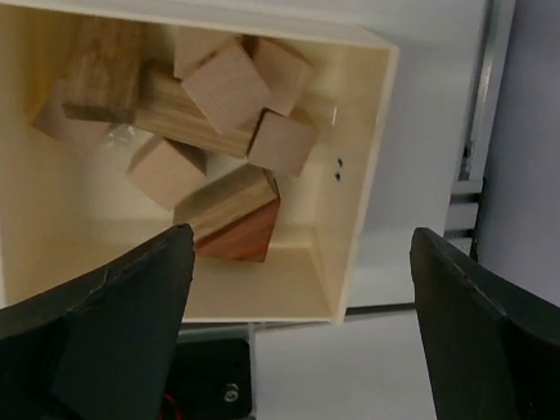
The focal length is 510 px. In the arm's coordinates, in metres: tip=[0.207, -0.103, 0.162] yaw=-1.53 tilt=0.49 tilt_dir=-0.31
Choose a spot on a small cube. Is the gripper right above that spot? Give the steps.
Small cube: pixel (167, 170)
Spot straight below the gripper: (266, 112)
Gap right in the image ≈ -0.053 m
Gap up in the image ≈ -0.028 m
Image right, in the arm's axes = (cos(yaw), sin(yaw)) = (cos(-1.53), sin(-1.53)) = (0.041, -0.999)
Image up, in the arm's axes = (-sin(yaw), cos(yaw)) = (0.999, 0.041)
Move = gap right × image right + gap up × image up = -0.053 × (0.041, -0.999) + (-0.028) × (0.999, 0.041) = (-0.030, 0.052) m
Goal = tip + move = (0.207, -0.103) + (-0.030, 0.052) = (0.177, -0.051) m
Length of the move = √((-0.030)² + 0.052²) = 0.060 m
Lined up (within 0.02 m)? 0.060 ≥ 0.02, so no
